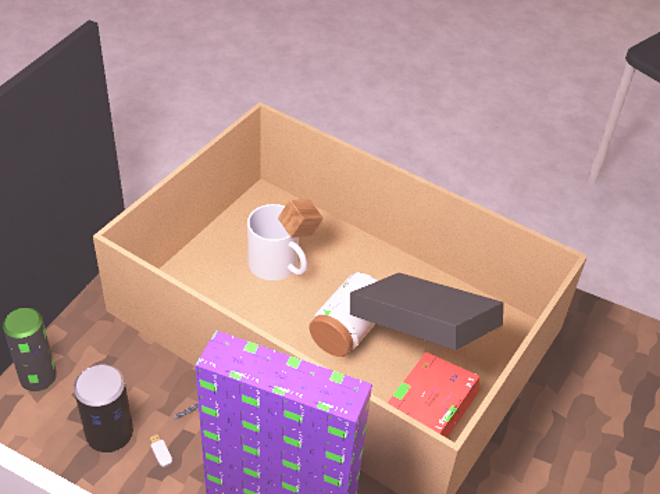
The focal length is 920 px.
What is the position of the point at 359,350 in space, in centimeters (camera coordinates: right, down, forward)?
(4.4, 15.9, 142.7)

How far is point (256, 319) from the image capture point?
1.46m

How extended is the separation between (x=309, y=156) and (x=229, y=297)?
0.28m

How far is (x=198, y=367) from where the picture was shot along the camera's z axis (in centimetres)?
103.4

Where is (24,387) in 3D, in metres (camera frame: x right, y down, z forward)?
(-0.444, 0.205, 1.344)

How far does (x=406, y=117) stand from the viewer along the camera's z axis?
116.18 inches

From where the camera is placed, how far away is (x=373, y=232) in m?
1.59

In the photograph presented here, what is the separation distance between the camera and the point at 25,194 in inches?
66.69

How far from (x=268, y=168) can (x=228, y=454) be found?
25.35 inches

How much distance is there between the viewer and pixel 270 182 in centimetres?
167.4

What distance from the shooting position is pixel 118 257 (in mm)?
1326

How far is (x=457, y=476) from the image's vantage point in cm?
122.0

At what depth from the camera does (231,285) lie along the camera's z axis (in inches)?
59.20

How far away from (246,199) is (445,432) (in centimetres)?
57.9

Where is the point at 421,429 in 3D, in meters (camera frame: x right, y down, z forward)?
(0.112, 0.223, 1.140)
